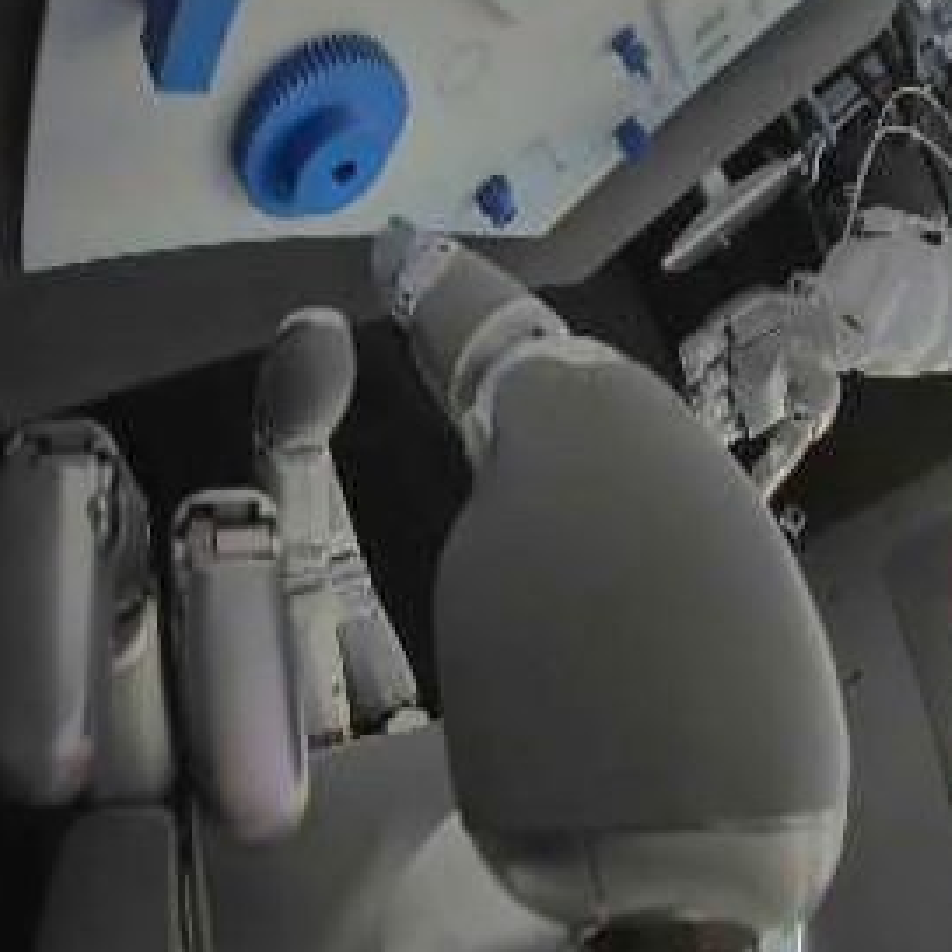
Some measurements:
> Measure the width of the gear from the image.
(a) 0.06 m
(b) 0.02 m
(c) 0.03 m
a
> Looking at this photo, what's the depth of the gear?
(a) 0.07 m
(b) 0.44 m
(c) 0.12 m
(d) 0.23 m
c
